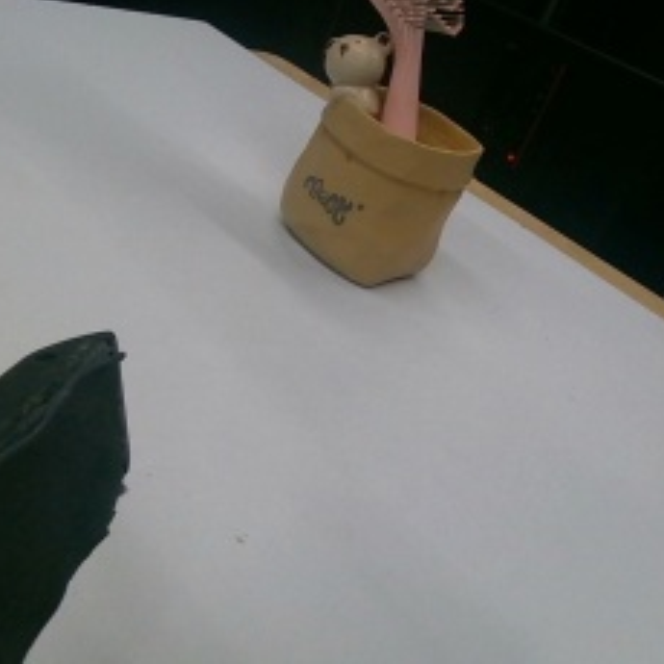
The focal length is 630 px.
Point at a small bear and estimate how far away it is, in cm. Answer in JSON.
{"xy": [359, 53], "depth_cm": 27.9}
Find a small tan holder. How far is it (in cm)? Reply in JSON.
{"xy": [376, 183], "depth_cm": 28.3}
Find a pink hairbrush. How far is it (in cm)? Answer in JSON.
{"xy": [431, 7], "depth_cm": 28.0}
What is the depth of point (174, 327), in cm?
23.9
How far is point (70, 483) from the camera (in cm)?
7.0
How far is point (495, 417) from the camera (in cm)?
26.3
